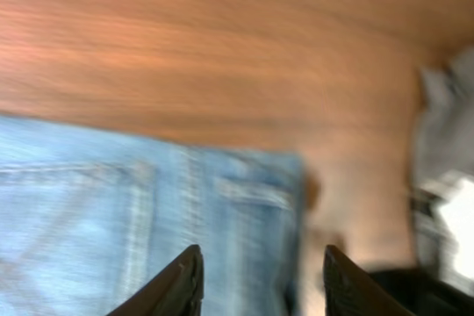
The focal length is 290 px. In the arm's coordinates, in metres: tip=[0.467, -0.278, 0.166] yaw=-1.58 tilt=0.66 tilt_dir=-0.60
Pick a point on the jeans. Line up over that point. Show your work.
Jeans: at (104, 198)
Where the gripper would land: (187, 208)
Gap right in the picture ≈ -0.066 m
Gap up in the picture ≈ 0.009 m
Picture right, in the arm's axes = (cos(yaw), sin(yaw)) = (cos(-1.58), sin(-1.58)) = (-0.009, -1.000)
Picture up, in the arm's axes = (-sin(yaw), cos(yaw)) = (1.000, -0.009)
Move = gap right * picture right + gap up * picture up = -0.066 * (-0.009, -1.000) + 0.009 * (1.000, -0.009) = (0.010, 0.066) m
Target = tip + move = (0.467, -0.278) + (0.010, 0.066) = (0.477, -0.212) m
Length of the move = sqrt(0.010^2 + 0.066^2) = 0.067 m
Lined up already (within 0.02 m)? 0.067 >= 0.02, so no
